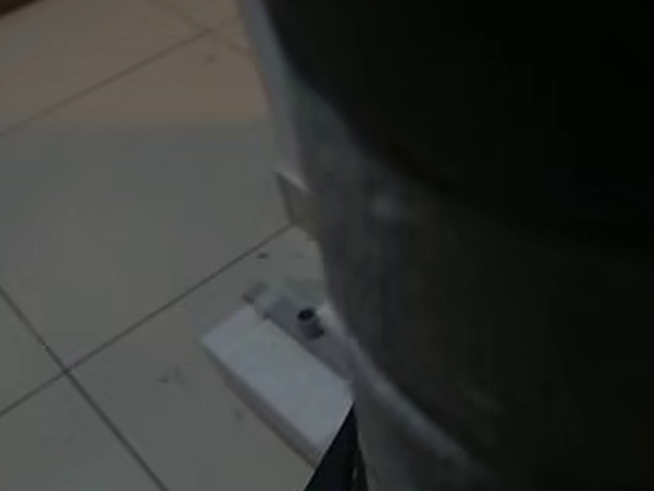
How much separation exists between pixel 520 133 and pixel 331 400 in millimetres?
826

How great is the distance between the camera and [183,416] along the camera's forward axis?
3.212 ft

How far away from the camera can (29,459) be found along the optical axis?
0.981 m

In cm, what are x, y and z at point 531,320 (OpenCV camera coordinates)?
(1.1, 0.4, 4.6)

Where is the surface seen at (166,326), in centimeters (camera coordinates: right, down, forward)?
(-18.5, 9.6, 107.6)

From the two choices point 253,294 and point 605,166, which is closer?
point 605,166

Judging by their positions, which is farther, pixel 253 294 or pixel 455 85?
pixel 253 294

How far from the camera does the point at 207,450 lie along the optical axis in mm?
941

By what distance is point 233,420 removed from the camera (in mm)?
963

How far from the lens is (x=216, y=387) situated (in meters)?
0.999

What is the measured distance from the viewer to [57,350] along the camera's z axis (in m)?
1.080

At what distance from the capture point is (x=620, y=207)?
42 millimetres

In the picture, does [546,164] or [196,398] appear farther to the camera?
[196,398]

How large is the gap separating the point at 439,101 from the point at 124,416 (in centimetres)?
99.5

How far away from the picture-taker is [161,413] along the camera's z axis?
987mm

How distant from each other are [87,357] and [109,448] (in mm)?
136
